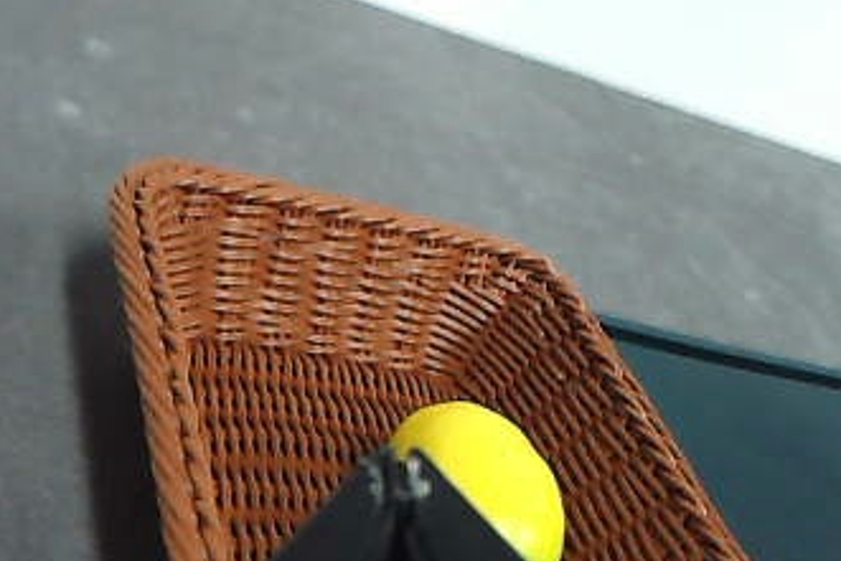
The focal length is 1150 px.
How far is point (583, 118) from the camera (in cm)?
83.0
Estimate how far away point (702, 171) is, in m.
0.859
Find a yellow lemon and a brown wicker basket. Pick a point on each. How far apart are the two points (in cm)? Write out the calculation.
Yellow lemon: pixel (489, 458), depth ≈ 34.7 cm
Brown wicker basket: pixel (303, 316), depth ≈ 43.9 cm
Offset across the image ≈ 7.4 cm
Depth offset = 43.9 - 34.7 = 9.2 cm
Straight-line distance = √(offset across the image² + depth offset²) = √(7.4² + 9.2²) = 11.8 cm
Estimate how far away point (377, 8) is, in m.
0.816
